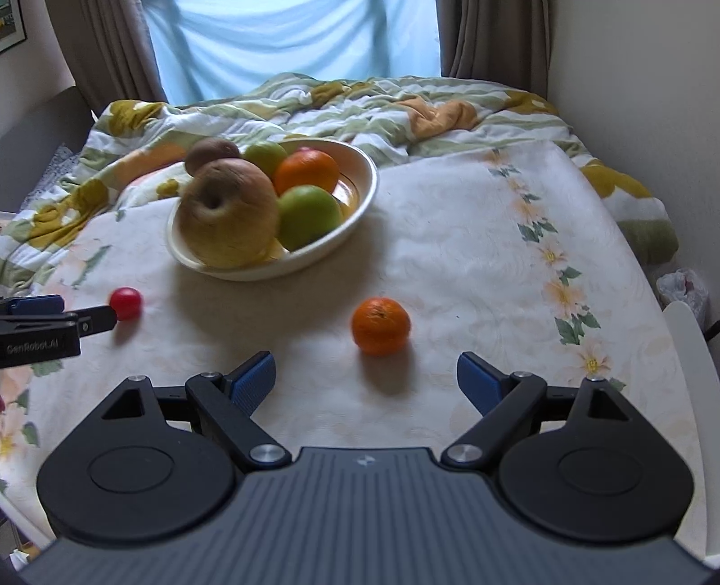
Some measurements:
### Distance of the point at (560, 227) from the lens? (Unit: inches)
10.1 inches

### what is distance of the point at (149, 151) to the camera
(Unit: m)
0.750 metres

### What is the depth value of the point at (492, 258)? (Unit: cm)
24.2 centimetres

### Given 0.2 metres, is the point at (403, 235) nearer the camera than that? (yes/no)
no

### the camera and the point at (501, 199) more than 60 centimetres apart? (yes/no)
no

